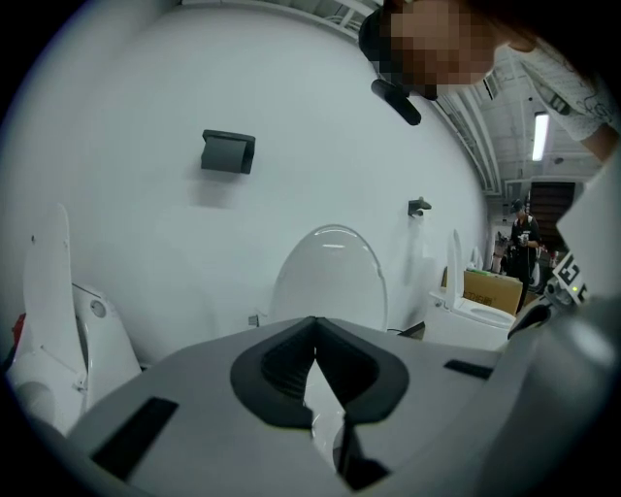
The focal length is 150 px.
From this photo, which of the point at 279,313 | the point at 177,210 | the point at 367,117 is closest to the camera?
the point at 279,313

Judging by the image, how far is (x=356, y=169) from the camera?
674 millimetres

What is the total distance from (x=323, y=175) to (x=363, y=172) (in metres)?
0.24

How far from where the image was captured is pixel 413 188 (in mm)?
882

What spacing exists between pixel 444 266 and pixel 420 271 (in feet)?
1.94

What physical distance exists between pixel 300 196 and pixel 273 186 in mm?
115

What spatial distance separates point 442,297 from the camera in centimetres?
74.6

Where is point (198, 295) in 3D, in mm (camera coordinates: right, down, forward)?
(-430, 184, 460)

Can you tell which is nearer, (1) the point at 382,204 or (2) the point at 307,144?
(2) the point at 307,144

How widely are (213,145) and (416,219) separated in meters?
1.22

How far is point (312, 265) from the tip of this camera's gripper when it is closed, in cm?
22.0

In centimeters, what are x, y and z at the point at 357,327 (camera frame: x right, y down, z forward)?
(3.1, 5.5, 9.1)

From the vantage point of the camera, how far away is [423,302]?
111.0cm

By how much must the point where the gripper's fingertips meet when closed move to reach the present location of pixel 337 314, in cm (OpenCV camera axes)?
(5.6, 11.6, 23.3)

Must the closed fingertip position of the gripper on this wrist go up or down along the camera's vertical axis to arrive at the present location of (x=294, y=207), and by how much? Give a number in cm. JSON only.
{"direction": "up", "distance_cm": 21.4}

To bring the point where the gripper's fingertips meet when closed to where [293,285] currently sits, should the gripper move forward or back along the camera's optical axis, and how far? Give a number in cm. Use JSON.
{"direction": "forward", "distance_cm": 19.6}

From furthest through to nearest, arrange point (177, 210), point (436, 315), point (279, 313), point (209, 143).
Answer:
point (436, 315) → point (177, 210) → point (209, 143) → point (279, 313)

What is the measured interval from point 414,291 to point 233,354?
1323 millimetres

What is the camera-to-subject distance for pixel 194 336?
45.5 cm

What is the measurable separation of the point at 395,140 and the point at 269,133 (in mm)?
830

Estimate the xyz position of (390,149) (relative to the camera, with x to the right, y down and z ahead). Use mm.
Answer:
(501, -620, 764)

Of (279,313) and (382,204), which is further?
(382,204)

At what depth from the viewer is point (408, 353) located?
55 mm

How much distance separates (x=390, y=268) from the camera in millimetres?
843

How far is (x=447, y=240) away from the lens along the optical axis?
3.981 feet

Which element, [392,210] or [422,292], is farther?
[422,292]

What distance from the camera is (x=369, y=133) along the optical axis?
68.8cm
